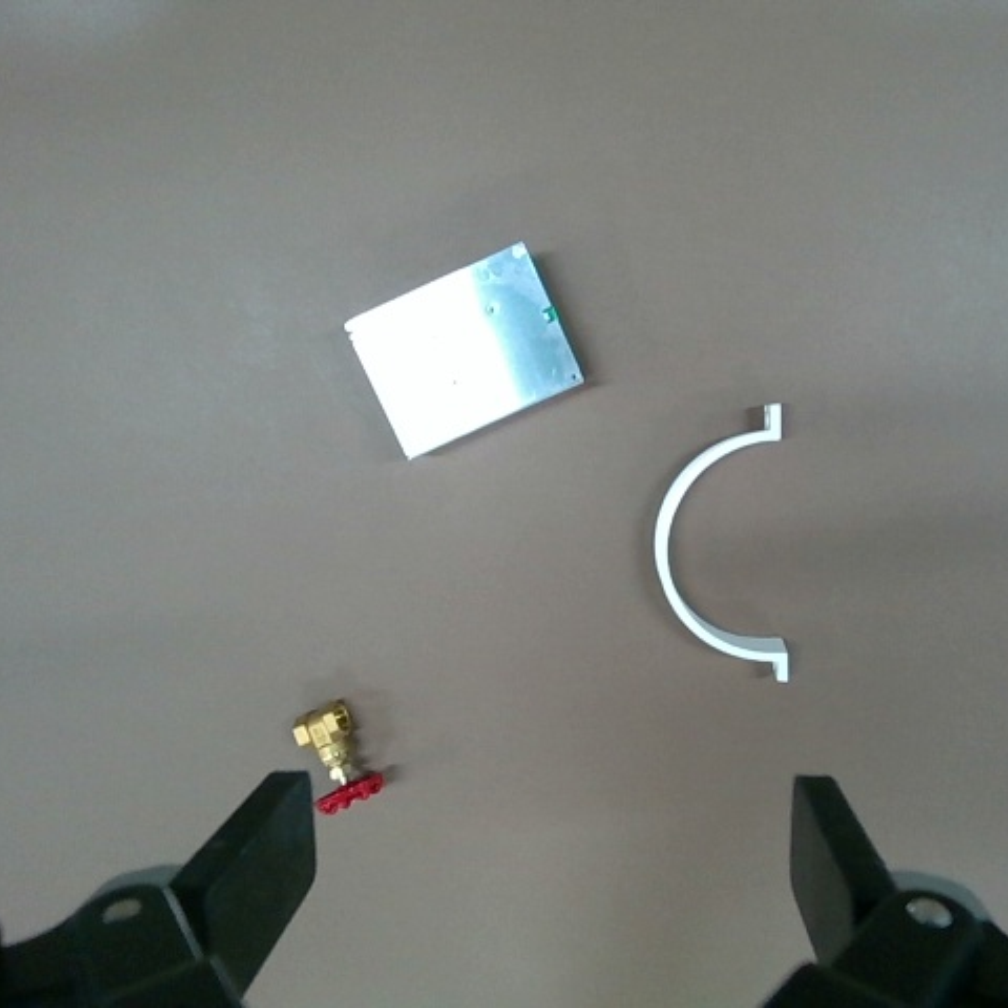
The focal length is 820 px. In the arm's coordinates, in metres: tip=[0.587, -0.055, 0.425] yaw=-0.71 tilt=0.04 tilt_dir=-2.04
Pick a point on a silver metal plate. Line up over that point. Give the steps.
Silver metal plate: pixel (467, 347)
Where the gripper would land: (584, 525)
Offset right in the image ~ -0.074 m
Offset up in the image ~ 0.125 m
Image right, in the arm's axes = (cos(yaw), sin(yaw)) = (cos(-0.71), sin(-0.71)) = (0.758, -0.652)
Image up, in the arm's axes = (-sin(yaw), cos(yaw)) = (0.652, 0.758)
Move = offset right * image right + offset up * image up = -0.074 * (0.758, -0.652) + 0.125 * (0.652, 0.758) = (0.025, 0.143) m
Goal = tip + move = (0.587, -0.055) + (0.025, 0.143) = (0.612, 0.088) m
Length of the move = sqrt(0.025**2 + 0.143**2) = 0.145 m
Lined up already (within 0.02 m)? 0.145 >= 0.02, so no
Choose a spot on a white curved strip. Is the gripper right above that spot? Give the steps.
White curved strip: pixel (757, 649)
Where the gripper would land: (584, 525)
Offset right in the image ~ 0.123 m
Offset up in the image ~ -0.091 m
Image right, in the arm's axes = (cos(yaw), sin(yaw)) = (cos(-0.71), sin(-0.71)) = (0.758, -0.652)
Image up, in the arm's axes = (-sin(yaw), cos(yaw)) = (0.652, 0.758)
Move = offset right * image right + offset up * image up = 0.123 * (0.758, -0.652) + (-0.091) * (0.652, 0.758) = (0.034, -0.149) m
Goal = tip + move = (0.587, -0.055) + (0.034, -0.149) = (0.621, -0.204) m
Length of the move = sqrt(0.034**2 + (-0.149)**2) = 0.153 m
Lined up (within 0.02 m)? 0.153 >= 0.02, so no
